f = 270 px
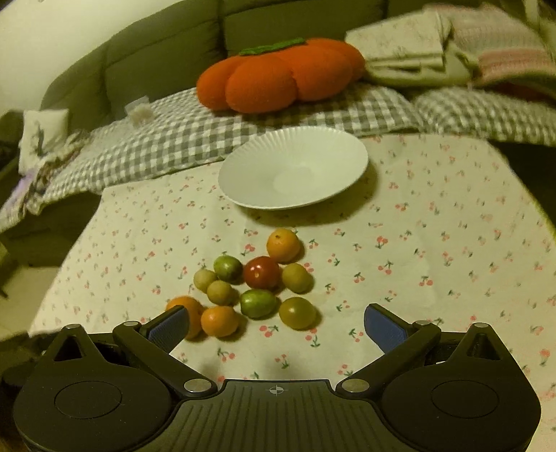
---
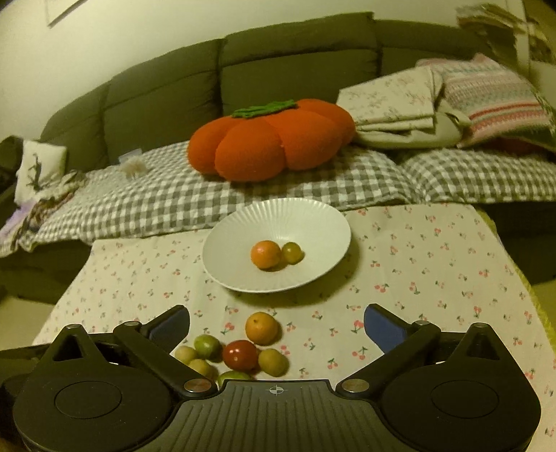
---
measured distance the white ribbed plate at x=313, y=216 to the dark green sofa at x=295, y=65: 27 inches
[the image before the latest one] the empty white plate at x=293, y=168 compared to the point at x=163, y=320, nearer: The point at x=163, y=320
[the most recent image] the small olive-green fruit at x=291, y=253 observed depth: 15 inches
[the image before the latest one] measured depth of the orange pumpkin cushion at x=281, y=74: 16 inches
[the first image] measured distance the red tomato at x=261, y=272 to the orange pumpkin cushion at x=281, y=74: 14 inches
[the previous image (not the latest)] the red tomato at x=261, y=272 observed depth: 10 inches
